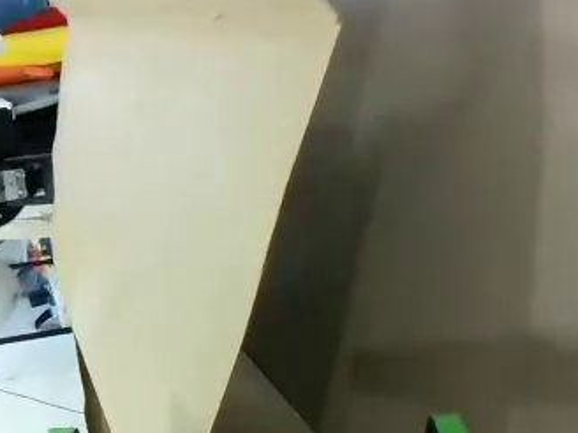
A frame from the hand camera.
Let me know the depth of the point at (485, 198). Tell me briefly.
That's 6.3 inches.
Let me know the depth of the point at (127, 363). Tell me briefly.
That's 8.2 inches.
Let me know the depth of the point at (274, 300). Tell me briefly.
That's 11.6 inches.
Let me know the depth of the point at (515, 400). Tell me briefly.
That's 6.2 inches.
